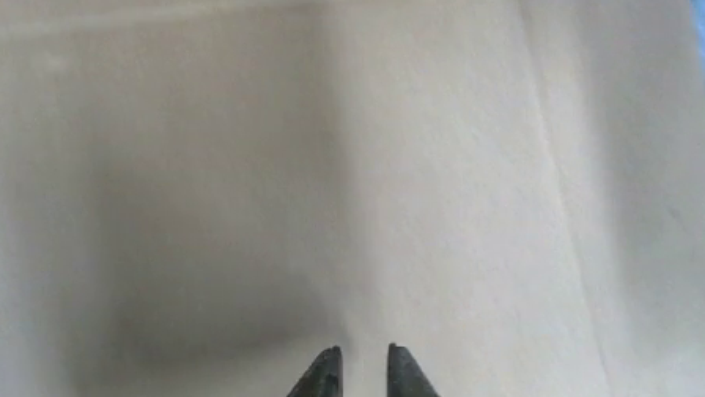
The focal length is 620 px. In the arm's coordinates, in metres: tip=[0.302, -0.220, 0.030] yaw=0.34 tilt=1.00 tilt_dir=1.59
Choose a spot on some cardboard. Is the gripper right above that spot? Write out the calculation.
Cardboard: at (181, 150)
Going straight down, the gripper lands at: (332, 361)
Offset right in the picture ~ -0.040 m
Offset up in the picture ~ 0.052 m
Picture right, in the arm's axes = (cos(yaw), sin(yaw)) = (cos(0.34), sin(0.34)) = (0.943, 0.333)
Picture up, in the arm's axes = (-sin(yaw), cos(yaw)) = (-0.333, 0.943)
Move = offset right * picture right + offset up * picture up = -0.040 * (0.943, 0.333) + 0.052 * (-0.333, 0.943) = (-0.055, 0.036) m
Goal = tip + move = (0.302, -0.220) + (-0.055, 0.036) = (0.247, -0.184) m
Distance to move = sqrt((-0.055)**2 + 0.036**2) = 0.066 m
Lined up (within 0.02 m)? 0.066 >= 0.02, so no
